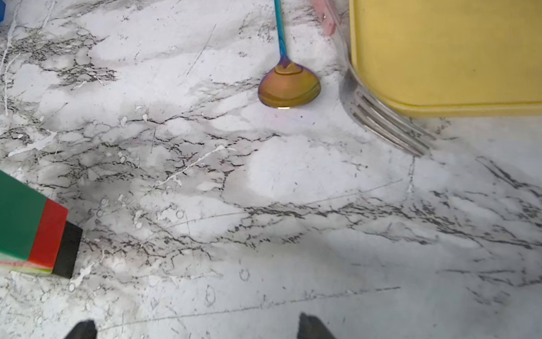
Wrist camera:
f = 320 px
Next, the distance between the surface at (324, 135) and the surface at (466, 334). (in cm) 11.4 cm
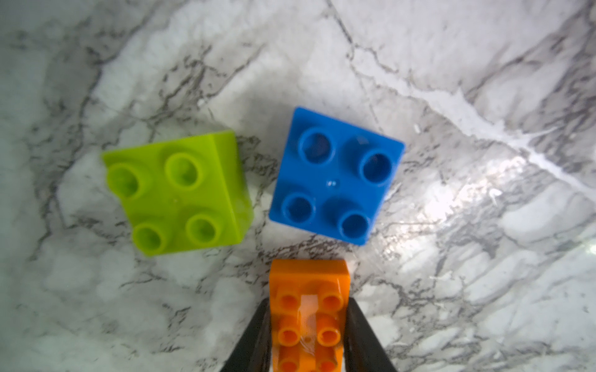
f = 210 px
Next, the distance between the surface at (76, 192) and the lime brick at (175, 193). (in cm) 4.7 cm
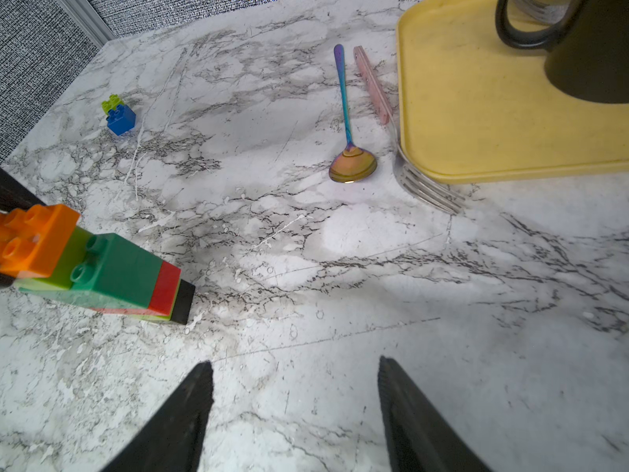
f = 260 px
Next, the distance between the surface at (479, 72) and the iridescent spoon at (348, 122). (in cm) 11.8 cm
